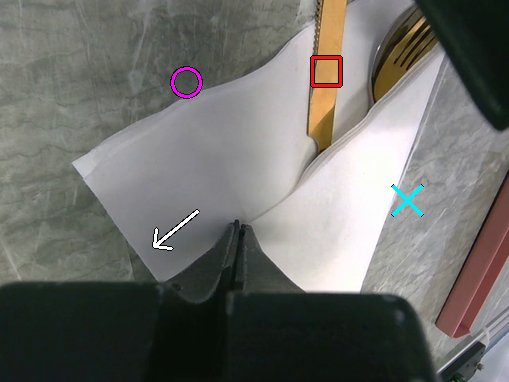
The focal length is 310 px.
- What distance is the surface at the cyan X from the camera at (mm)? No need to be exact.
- approximately 230 millimeters
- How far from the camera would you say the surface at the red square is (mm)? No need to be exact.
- approximately 146 millimeters
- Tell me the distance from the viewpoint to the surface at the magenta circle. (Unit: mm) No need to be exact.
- approximately 118 millimeters
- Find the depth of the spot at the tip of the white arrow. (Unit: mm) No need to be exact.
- approximately 132 millimeters
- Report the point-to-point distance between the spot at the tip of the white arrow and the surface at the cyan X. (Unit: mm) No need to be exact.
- approximately 184 millimeters
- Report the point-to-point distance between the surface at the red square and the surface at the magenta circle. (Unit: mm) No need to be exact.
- approximately 67 millimeters
